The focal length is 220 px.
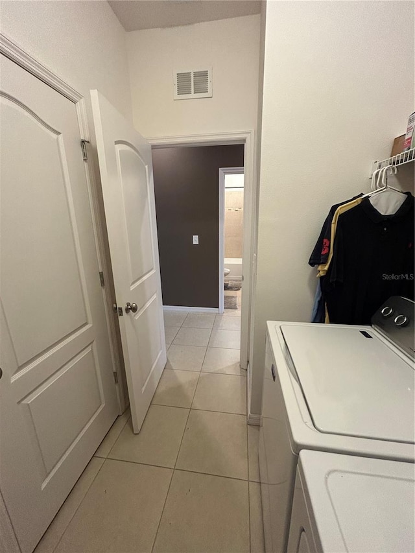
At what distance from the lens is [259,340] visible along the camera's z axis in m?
1.37

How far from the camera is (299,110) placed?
1.04 metres

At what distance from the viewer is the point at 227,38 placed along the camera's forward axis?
59.2 inches

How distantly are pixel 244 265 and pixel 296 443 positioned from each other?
143cm

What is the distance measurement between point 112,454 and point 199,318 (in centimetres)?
193

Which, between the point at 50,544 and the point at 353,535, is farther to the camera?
the point at 50,544

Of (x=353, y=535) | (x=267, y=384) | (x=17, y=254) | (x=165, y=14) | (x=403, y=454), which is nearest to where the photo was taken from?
(x=353, y=535)

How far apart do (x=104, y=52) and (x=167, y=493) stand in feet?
8.58

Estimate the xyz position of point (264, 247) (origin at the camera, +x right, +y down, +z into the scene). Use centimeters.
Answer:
(32, -16, 121)

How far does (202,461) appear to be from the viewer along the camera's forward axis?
4.39 ft

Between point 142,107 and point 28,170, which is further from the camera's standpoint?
point 142,107

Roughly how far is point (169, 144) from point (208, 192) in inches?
47.2

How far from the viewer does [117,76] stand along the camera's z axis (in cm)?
151

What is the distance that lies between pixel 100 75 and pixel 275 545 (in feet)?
7.77

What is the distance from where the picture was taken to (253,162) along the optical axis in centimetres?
167

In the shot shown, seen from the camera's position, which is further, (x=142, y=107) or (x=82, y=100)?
(x=142, y=107)

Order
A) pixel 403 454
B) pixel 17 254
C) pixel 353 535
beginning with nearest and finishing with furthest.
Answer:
pixel 353 535
pixel 403 454
pixel 17 254

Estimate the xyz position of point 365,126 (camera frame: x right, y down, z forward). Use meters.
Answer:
(0.73, -0.70, 1.01)

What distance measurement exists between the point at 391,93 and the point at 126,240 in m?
1.48

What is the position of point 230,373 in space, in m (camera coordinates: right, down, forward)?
(0.22, 0.92, 2.09)

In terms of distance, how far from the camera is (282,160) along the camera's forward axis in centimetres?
109

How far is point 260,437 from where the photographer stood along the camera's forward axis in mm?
1278

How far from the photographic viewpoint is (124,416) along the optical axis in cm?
166
